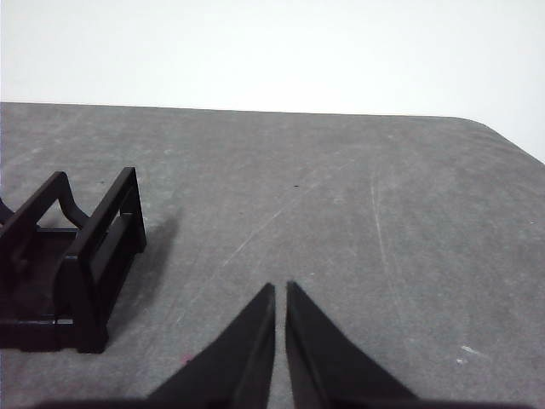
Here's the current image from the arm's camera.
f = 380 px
Is it the spot at <272, 75> or the spot at <377, 332> that's closer to the camera? Reply in plain English.
The spot at <377, 332> is the nearer one.
How far from the camera would you say the spot at <375, 73> is? Reply in plain English.
Around 27.1 inches.
Which has the larger depth value, the spot at <445, 245> or the spot at <440, 97>? Reply in plain English.
The spot at <440, 97> sits farther back.
I'd like the distance from the camera to the spot at <491, 233>. Reply in plain English.
Somewhere near 15.8 inches.
What's the distance between the spot at <440, 97> and the spot at <491, 233>? Reply in plain English.
I get 15.6 inches.
How far is the spot at <241, 122> from where the picture was taken? Reply in plain English.
Maybe 25.7 inches.
